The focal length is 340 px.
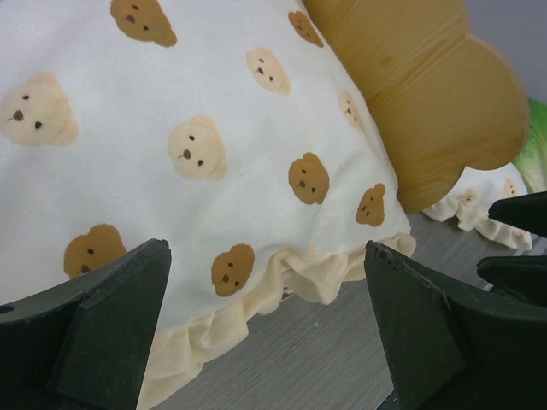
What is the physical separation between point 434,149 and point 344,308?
0.748 feet

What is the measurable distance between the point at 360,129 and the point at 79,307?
0.246 m

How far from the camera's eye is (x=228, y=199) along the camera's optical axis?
0.208 meters

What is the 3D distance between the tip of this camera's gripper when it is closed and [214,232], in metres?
0.065

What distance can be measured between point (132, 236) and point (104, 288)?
106 millimetres

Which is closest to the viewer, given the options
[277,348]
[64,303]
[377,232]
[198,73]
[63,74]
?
[64,303]

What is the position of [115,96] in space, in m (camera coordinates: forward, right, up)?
(0.188, -0.089, 0.063)

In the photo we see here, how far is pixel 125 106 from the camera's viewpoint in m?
0.189

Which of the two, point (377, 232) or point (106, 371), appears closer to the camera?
point (106, 371)

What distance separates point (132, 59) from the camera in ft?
0.635

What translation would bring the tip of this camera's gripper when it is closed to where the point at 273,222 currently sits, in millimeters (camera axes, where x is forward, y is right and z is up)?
(73, 3, 8)

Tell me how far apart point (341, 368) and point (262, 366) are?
103mm

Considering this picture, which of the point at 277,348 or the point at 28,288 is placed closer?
the point at 28,288

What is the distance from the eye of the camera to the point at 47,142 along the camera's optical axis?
0.177m

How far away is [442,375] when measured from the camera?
0.083 meters

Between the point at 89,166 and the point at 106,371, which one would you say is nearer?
the point at 106,371

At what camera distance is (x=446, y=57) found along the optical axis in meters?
0.264

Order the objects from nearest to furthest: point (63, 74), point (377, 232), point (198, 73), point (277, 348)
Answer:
point (63, 74) → point (198, 73) → point (377, 232) → point (277, 348)

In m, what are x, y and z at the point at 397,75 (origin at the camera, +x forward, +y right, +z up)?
(0.304, 0.113, 0.120)

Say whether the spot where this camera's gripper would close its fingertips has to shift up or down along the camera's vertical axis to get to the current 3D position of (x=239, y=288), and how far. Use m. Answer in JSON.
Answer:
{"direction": "down", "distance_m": 0.037}

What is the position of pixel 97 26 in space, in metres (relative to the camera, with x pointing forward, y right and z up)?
(0.188, -0.100, 0.102)

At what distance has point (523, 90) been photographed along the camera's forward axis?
237 millimetres

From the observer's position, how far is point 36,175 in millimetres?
176

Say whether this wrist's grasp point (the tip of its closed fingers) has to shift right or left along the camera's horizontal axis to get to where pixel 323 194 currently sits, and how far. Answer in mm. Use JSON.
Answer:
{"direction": "right", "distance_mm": 39}

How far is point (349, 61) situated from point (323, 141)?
0.141 meters

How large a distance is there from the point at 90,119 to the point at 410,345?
188 mm

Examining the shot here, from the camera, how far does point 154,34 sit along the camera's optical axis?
202 millimetres
